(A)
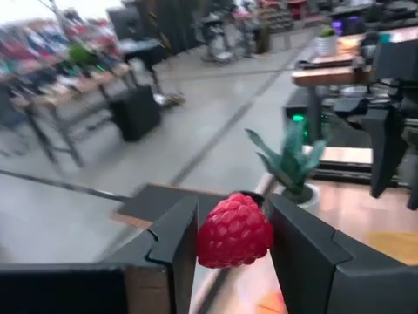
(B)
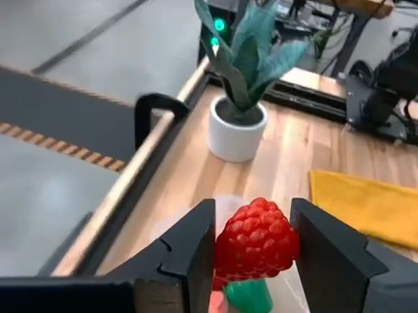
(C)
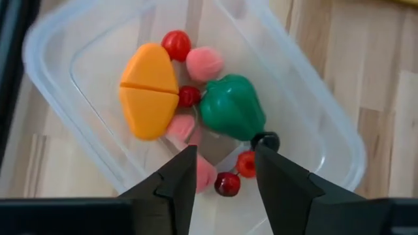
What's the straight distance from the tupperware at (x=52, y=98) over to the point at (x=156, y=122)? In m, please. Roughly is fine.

0.1 metres

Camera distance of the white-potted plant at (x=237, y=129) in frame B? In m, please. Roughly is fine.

0.5 metres

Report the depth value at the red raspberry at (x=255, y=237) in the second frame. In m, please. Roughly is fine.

0.1 metres

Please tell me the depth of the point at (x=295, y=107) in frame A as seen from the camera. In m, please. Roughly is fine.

2.3 metres

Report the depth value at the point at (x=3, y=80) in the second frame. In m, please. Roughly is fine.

2.1 metres

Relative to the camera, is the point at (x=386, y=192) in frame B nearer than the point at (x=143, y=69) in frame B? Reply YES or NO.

YES

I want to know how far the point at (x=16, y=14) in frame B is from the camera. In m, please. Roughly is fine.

2.8 metres

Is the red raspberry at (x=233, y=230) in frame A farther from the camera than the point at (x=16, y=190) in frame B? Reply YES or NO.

NO

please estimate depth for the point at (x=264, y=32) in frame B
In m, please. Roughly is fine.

0.5 metres

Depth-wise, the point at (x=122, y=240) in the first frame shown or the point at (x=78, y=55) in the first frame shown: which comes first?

the point at (x=122, y=240) in the first frame shown

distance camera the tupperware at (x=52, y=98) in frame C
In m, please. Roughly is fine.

0.2 metres

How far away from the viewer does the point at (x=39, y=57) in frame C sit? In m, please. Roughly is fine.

0.2 metres

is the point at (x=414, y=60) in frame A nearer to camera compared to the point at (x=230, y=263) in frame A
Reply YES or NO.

NO

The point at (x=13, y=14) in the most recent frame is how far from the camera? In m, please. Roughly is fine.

0.2 metres

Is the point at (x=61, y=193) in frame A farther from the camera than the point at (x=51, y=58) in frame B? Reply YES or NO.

YES

